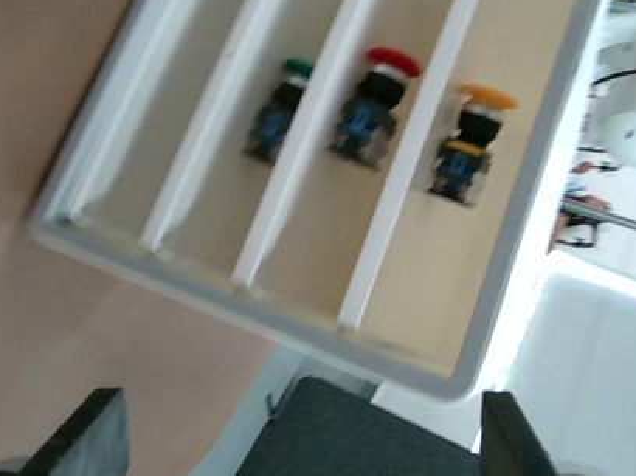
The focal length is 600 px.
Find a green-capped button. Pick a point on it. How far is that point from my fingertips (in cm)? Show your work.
Where the fingertips would meet: pixel (303, 424), depth ~ 16.4 cm
Green-capped button: pixel (279, 106), depth ~ 43.4 cm
Forward = object depth - fingertip depth = 43.4 - 16.4 = 27.0 cm
Right of the fingertips ~ -3.4 cm
Down from the fingertips ~ -12.8 cm
Straight-line distance = sqrt(forward**2 + right**2 + down**2) = sqrt(27.0**2 + (-3.4)**2 + (-12.8)**2) = 30.1 cm
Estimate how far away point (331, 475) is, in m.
1.008
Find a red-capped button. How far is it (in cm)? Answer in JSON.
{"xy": [373, 106], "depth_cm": 39.6}
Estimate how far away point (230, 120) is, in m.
0.404
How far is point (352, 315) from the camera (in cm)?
31.1
